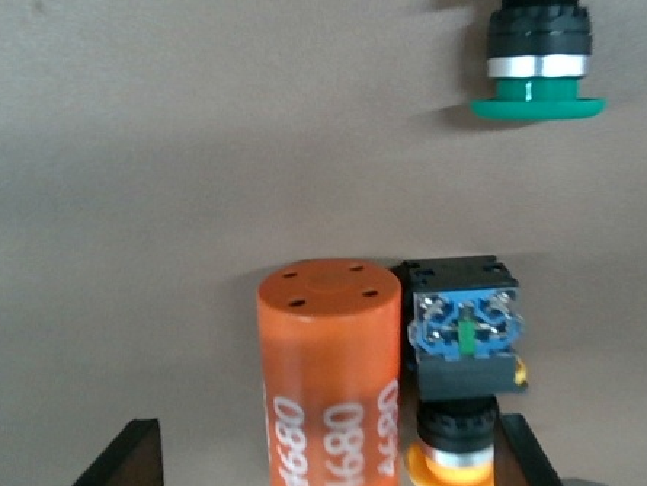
From the camera's point of view, which is nearer: the spot at pixel (559, 466) or the spot at pixel (553, 130)? Tell me briefly. Answer: Pretty sure it's the spot at pixel (553, 130).
The spot at pixel (25, 306) to the spot at pixel (553, 130), how far, in m? Tell me briefly. Answer: I get 0.189 m.
Report the depth value at the spot at pixel (247, 349). Answer in m. Tell me briefly. Answer: It's roughly 0.208 m from the lens.
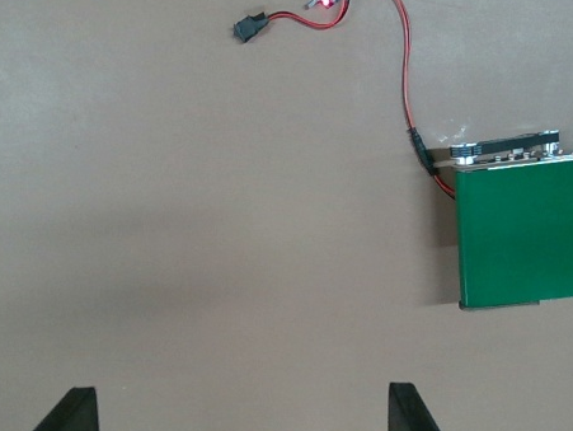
The spot at pixel (111, 144) to the spot at pixel (268, 341), how far, in m? Tell me briefly. Answer: I get 0.303 m.
Report the depth value at the spot at pixel (546, 380). Answer in m. Tell me briefly. Answer: It's roughly 0.623 m from the lens.
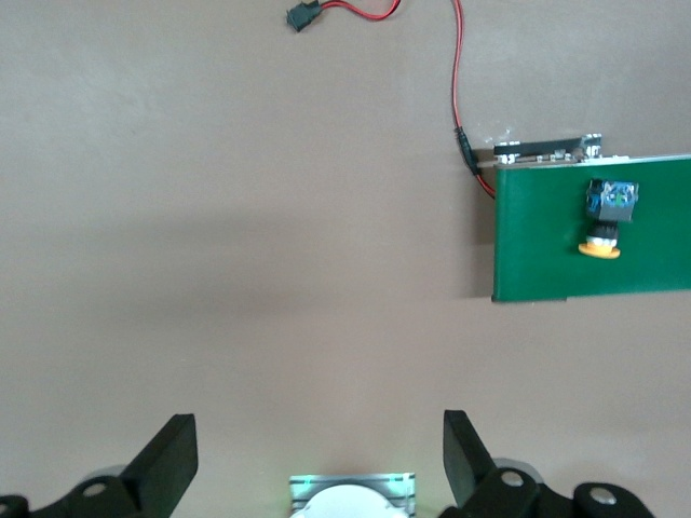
The spot at pixel (317, 159) to the spot at pixel (267, 67), how far, in m? Tell me briefly. Answer: I get 0.116 m.
Report the depth value at the spot at pixel (267, 67). Answer in m. Tell me briefly. Answer: It's roughly 0.471 m from the lens.
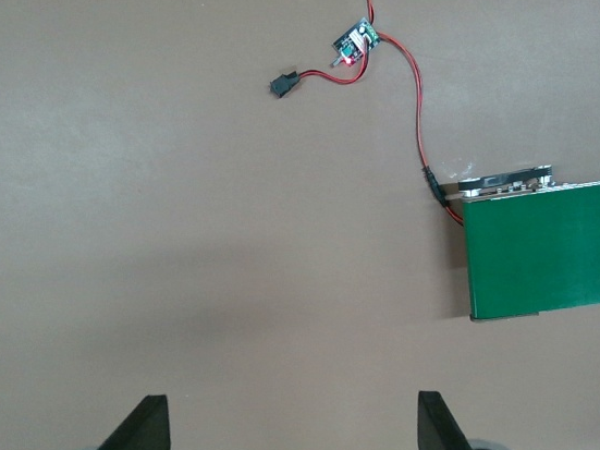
The spot at pixel (131, 386) to the spot at pixel (372, 132), how far, in m? Tell me briefly. Answer: I get 0.510 m.
Report the depth value at the spot at pixel (372, 132). Answer in m. Tell me briefly. Answer: It's roughly 0.550 m from the lens.
